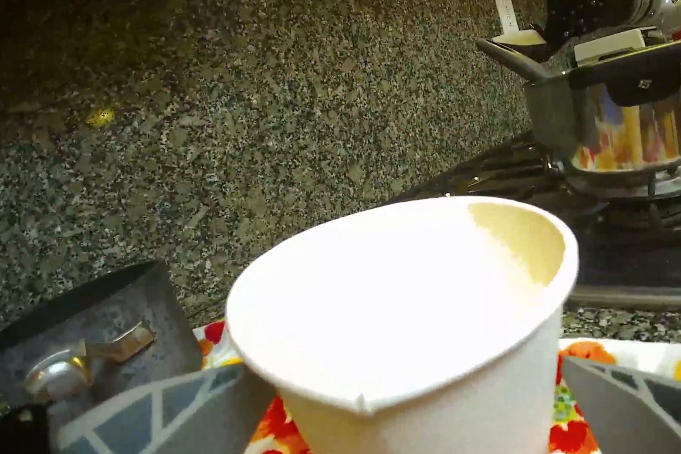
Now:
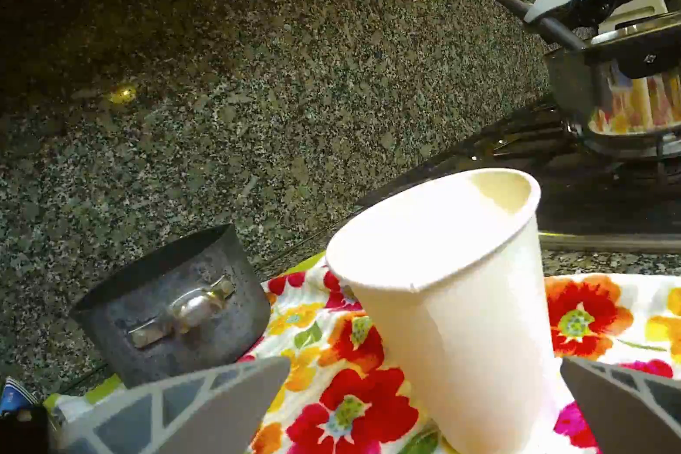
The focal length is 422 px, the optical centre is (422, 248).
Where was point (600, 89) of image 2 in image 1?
[585, 123]
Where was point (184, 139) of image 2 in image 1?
[127, 162]
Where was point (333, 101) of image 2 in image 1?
[298, 129]
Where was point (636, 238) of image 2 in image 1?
[629, 293]
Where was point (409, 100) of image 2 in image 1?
[381, 132]
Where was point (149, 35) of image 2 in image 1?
[98, 49]
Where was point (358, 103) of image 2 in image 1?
[325, 132]
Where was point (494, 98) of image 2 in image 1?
[470, 134]
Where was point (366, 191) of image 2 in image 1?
hidden
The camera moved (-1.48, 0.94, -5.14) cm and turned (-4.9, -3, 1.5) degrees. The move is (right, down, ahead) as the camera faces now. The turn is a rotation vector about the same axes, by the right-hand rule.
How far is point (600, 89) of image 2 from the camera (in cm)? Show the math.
Same point in image 1: (585, 123)
Lens distortion: small
Without the rotation = (585, 123) rotated by (4.9, 3, -1.5) degrees = (612, 74)
Disparity in y = 74 - 89 = -15 px
Pixels from centre = 74 - 248 = -174 px
Depth = (focal length * move down - pixels from centre * move ahead) / disparity = (422 * 0.94 - (-174) * (-5.14)) / (-15) = (396.68 - 894.36) / (-15) = -497.68 / (-15) = 33.2 cm
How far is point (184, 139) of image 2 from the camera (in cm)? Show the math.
Same point in image 1: (127, 162)
Lens distortion: too large to triangulate
Depth ≈ 49.2 cm
